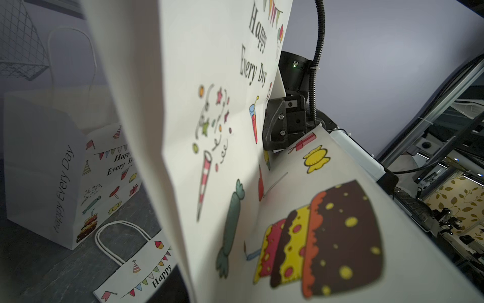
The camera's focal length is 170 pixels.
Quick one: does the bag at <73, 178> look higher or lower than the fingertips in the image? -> The bag at <73, 178> is higher in the image.
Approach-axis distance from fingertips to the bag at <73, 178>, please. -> 0.183 meters forward.
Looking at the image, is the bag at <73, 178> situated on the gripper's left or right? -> Hmm, left.
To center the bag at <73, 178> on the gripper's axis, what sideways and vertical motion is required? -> You'd move 0.301 meters left and 0.090 meters down.
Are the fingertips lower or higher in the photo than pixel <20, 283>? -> In the photo, the fingertips appear higher than pixel <20, 283>.
